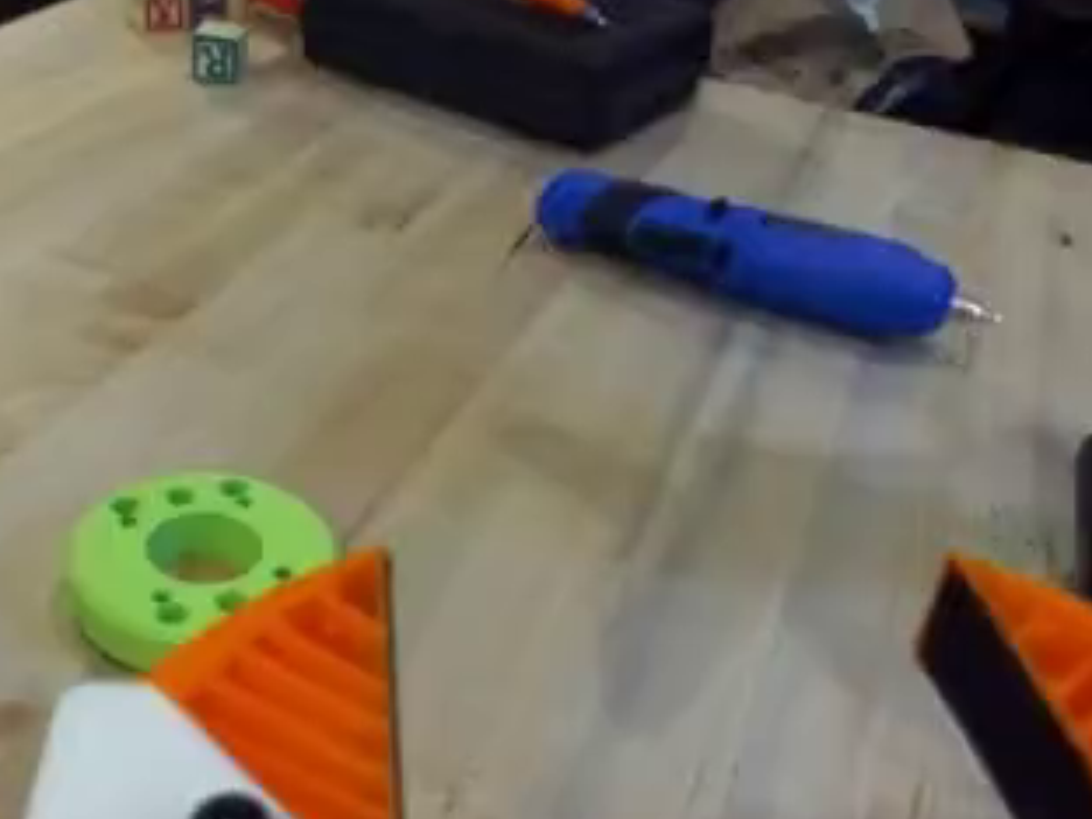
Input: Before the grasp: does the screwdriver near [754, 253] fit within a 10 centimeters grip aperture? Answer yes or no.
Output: Yes
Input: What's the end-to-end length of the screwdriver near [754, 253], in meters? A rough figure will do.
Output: It's 0.24 meters long.
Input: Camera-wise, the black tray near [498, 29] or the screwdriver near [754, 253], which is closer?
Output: the screwdriver
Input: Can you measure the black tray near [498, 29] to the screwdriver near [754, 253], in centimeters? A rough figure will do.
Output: 25 centimeters
